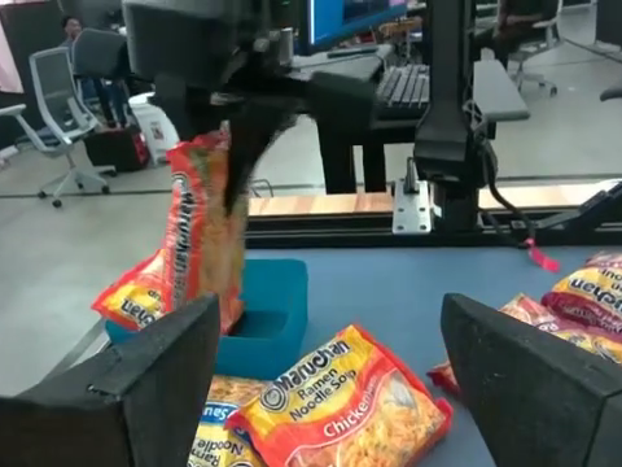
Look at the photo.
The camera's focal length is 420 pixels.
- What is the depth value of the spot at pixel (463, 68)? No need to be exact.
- ~18 inches
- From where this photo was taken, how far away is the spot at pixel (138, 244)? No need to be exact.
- ~101 inches
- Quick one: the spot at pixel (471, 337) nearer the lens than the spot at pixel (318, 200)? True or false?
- true
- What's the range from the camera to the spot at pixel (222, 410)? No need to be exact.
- ~13 inches
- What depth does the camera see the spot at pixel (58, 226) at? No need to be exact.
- ~117 inches
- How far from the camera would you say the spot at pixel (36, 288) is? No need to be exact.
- ~89 inches
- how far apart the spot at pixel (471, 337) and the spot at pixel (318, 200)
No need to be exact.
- ~25 inches
